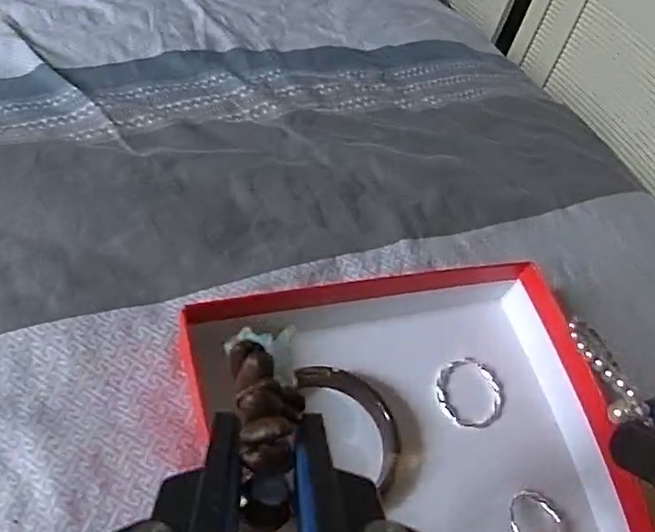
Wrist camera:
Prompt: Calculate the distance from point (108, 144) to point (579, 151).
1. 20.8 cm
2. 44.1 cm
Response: 2.

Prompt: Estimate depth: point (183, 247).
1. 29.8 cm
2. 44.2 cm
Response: 1.

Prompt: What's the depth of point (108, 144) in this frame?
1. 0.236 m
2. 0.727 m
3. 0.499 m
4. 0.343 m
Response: 4.

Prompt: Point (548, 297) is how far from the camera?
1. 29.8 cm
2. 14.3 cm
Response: 1.

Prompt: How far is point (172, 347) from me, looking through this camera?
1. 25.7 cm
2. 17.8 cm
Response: 1.

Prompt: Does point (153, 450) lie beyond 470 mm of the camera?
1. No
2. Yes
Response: 1.

